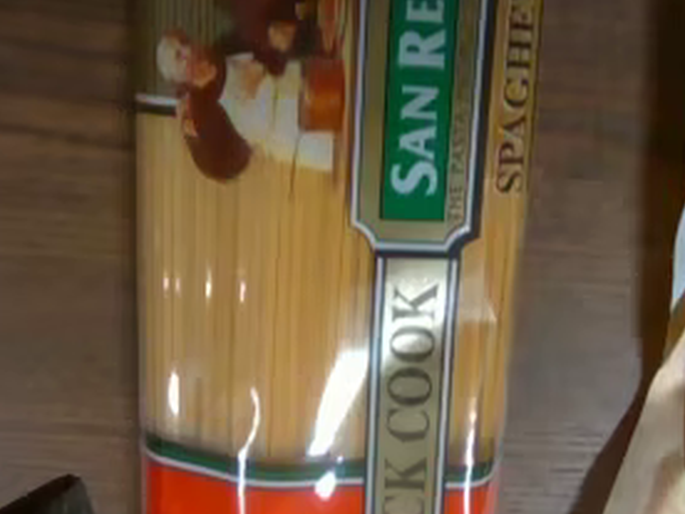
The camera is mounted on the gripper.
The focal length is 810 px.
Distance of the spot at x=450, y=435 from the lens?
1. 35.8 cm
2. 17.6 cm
2. 17.6 cm
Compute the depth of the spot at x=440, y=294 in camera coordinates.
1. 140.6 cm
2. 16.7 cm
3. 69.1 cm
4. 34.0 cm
2. 16.7 cm
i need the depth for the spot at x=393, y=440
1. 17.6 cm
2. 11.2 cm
1. 17.6 cm
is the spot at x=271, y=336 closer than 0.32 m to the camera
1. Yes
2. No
1. Yes
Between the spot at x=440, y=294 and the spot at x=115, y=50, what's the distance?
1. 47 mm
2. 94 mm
2. 94 mm
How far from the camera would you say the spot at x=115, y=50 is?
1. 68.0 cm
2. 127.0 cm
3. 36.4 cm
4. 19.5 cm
4. 19.5 cm
